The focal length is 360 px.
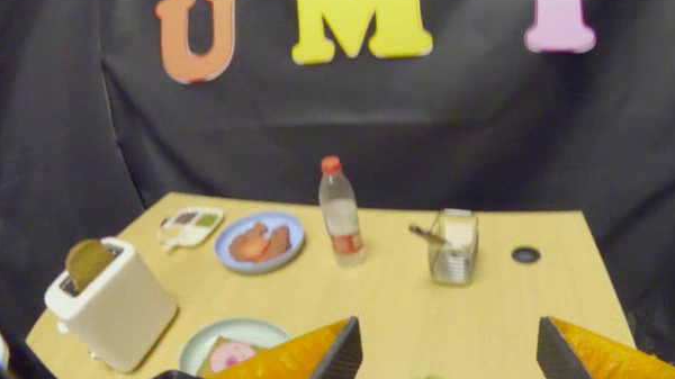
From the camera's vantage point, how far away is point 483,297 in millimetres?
536

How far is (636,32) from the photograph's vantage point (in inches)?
21.21

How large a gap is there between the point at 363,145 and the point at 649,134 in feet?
2.461

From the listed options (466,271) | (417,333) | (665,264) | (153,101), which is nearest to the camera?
(417,333)

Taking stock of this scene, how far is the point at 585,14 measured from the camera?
0.573m

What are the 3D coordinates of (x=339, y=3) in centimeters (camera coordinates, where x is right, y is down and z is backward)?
(-2.9, -50.8, -78.0)

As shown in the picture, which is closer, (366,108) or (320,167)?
(366,108)

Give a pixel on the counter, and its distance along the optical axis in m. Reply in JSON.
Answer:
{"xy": [414, 289], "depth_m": 0.599}

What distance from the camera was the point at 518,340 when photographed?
433 millimetres

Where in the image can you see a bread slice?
[89, 261]

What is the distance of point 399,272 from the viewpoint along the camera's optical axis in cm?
65.0

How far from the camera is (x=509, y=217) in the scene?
0.731 meters

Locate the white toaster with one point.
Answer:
(110, 306)

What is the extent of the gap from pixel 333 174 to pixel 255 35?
22.54 inches

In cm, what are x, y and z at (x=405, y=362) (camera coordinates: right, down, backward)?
(7.4, 28.4, -45.6)

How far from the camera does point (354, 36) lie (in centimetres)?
81.1

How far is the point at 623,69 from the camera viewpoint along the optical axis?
602 millimetres

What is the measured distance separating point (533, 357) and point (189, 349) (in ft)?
1.755

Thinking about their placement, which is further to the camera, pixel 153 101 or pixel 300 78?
pixel 153 101

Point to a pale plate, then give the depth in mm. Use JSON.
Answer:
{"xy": [235, 330], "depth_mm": 552}

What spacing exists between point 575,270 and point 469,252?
0.662 feet
